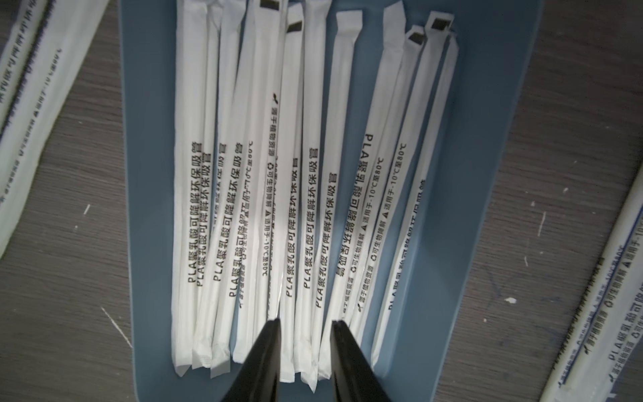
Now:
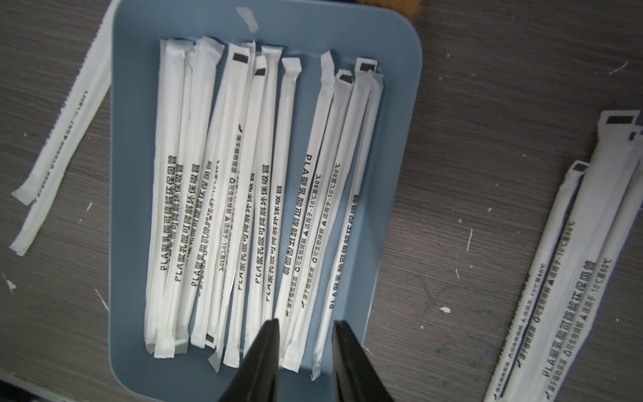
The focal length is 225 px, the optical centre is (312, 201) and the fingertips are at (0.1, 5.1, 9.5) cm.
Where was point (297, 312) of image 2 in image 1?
[351, 316]
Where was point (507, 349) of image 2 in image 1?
[574, 336]
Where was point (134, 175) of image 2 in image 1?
[153, 168]
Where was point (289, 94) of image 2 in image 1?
[346, 59]
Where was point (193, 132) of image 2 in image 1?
[224, 113]
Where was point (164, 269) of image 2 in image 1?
[193, 281]
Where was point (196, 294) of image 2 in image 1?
[235, 305]
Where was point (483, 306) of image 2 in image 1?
[550, 294]
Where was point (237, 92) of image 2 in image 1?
[268, 51]
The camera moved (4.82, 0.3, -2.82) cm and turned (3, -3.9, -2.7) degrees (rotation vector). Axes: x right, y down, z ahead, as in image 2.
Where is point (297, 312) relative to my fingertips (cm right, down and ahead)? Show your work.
Match in image 1: (351, 316)
Lens distortion: small
Corrected for the turn = (351, 316) rotated by (-3, 3.9, 2.7) degrees = (362, 335)
Disparity in x = 362 - 297 = 65 px
Pixels from centre = 362 - 312 = 50 px
Depth = (focal length × move right - pixels from centre × move ahead) / disparity = (225 × 4.82 - 50 × (-2.82)) / 65 = (1084.5 - (-141)) / 65 = 1225.5 / 65 = 18.9 cm
Right of the camera ≈ -1.3 cm
Down from the camera ≈ 8.6 cm
From the fingertips = (right, down, depth) - fingertips = (-1.3, 8.6, 18.9) - (0.1, 5.1, 9.5) = (-1.4, 3.5, 9.4) cm
Between the fingers? no
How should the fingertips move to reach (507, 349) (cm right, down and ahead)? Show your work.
Match in image 1: (574, 336)
Lens distortion: small
Corrected for the turn = (574, 336) rotated by (-3, 3.9, 2.7) degrees = (616, 380)
Disparity in x = 616 - 507 = 109 px
Pixels from centre = 616 - 312 = 304 px
Depth = (focal length × move right - pixels from centre × move ahead) / disparity = (225 × 4.82 - 304 × (-2.82)) / 109 = (1084.5 - (-857.28)) / 109 = 1941.78 / 109 = 17.8 cm
Right of the camera ≈ 15.4 cm
Down from the camera ≈ 10.9 cm
From the fingertips = (right, down, depth) - fingertips = (15.4, 10.9, 17.8) - (0.1, 5.1, 9.5) = (15.3, 5.8, 8.3) cm
Between the fingers? no
